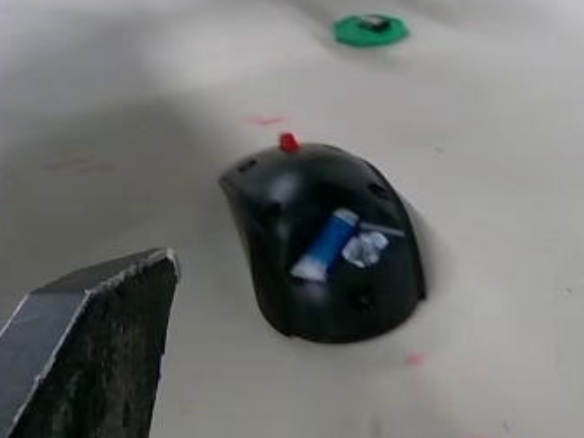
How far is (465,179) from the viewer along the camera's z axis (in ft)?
0.96

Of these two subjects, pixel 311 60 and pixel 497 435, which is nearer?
pixel 497 435

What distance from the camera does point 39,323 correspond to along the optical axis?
2.78 inches

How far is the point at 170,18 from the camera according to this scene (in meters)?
0.48

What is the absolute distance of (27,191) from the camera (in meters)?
0.31

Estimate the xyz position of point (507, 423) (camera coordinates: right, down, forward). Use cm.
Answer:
(6.1, 5.8, 19.2)

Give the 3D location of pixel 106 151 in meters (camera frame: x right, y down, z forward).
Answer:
(-0.087, -0.032, 0.335)

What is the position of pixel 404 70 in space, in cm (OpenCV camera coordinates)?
(6.4, -8.4, 38.8)

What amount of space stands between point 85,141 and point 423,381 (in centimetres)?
21.4

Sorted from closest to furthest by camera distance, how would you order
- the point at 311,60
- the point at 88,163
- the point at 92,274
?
the point at 92,274 → the point at 88,163 → the point at 311,60

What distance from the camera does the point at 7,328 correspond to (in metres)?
0.07

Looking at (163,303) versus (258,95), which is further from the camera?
(258,95)

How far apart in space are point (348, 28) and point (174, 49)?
0.352 feet

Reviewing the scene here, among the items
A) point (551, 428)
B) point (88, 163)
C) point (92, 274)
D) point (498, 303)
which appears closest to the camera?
point (92, 274)

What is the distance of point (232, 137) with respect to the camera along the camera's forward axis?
0.34m

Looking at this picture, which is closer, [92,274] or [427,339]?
[92,274]

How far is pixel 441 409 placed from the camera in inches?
7.81

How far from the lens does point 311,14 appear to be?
0.47m

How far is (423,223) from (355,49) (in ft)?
0.58

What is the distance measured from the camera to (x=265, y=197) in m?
0.24

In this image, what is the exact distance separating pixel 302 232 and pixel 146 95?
0.606 ft

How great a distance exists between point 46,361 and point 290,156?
0.651 feet

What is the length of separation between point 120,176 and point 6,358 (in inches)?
10.13
